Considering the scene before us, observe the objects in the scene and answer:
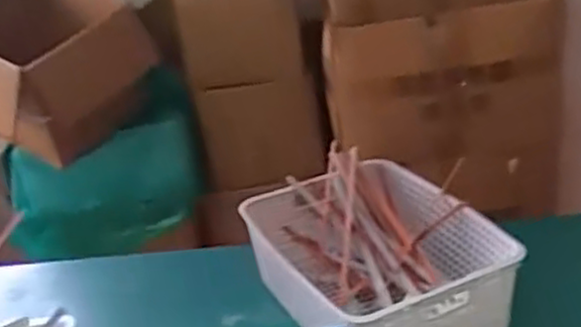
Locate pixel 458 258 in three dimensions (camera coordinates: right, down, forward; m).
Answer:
(0.233, 0.131, 1.062)

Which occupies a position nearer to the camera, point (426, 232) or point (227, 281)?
point (426, 232)

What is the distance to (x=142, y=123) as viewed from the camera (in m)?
2.067

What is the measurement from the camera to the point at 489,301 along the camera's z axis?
943 millimetres

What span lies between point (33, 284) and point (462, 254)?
0.690 metres

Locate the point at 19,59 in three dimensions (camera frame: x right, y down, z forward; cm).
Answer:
(-65.2, -24.9, 186.9)

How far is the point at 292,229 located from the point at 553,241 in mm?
407

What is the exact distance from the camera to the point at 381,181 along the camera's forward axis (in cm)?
118.6

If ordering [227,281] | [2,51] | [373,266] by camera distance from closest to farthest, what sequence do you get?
[373,266] < [227,281] < [2,51]

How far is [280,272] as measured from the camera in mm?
1111

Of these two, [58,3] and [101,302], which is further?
[58,3]

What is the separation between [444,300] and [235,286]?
0.373 meters

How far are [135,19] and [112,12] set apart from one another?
5.9 cm

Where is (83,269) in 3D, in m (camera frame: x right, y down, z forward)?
(-0.340, 0.174, 1.261)

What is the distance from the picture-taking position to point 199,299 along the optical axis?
1.191m

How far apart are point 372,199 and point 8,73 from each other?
1.120 metres

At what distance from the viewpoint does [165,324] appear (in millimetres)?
1192

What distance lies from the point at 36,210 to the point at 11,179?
118 mm

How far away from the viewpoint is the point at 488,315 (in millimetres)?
950

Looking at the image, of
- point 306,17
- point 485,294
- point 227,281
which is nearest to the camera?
point 485,294

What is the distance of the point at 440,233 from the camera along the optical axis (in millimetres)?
1052

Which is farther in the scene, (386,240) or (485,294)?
(386,240)

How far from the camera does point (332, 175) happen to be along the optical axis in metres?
1.181
